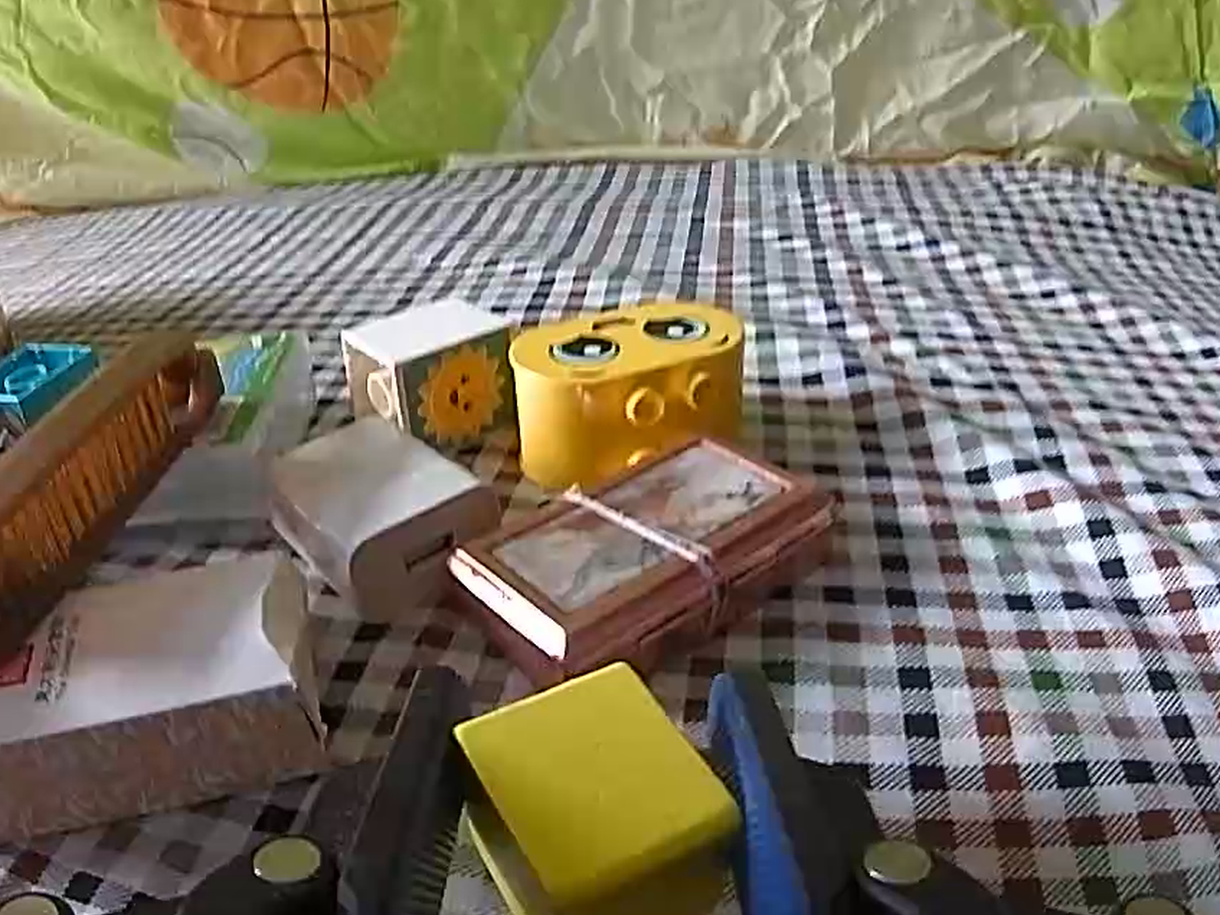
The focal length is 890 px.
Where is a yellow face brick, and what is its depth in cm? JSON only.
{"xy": [625, 388], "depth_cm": 20.7}
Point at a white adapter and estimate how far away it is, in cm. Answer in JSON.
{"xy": [380, 518], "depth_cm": 17.6}
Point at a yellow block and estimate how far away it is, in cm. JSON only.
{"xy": [597, 791], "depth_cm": 9.4}
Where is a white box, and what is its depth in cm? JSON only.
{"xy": [114, 698], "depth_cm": 12.6}
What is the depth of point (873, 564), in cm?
19.0
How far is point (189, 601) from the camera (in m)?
0.146
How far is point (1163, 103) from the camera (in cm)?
43.3
